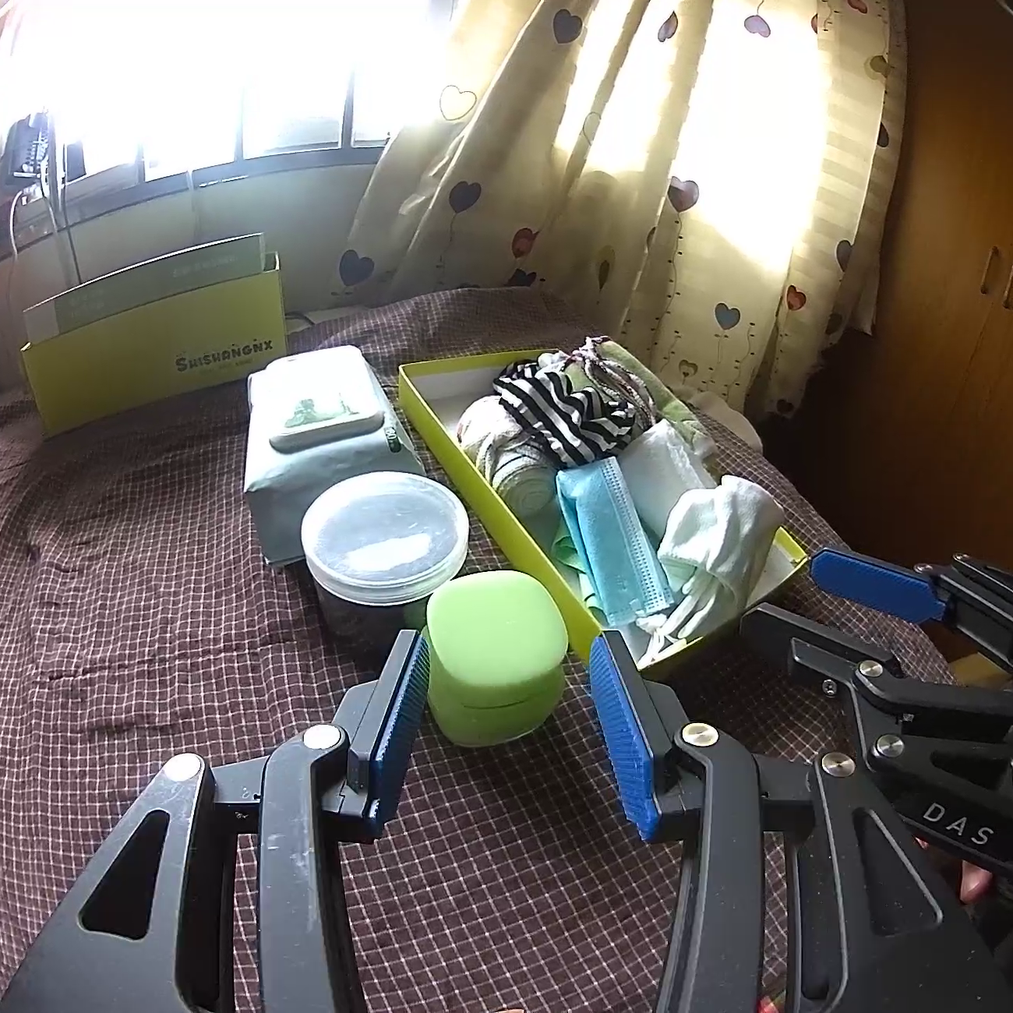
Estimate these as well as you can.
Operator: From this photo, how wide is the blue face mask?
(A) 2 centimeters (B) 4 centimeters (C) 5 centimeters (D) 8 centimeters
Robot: B
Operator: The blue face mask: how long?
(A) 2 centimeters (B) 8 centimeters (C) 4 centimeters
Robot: B
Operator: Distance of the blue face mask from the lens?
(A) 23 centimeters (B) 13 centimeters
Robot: A
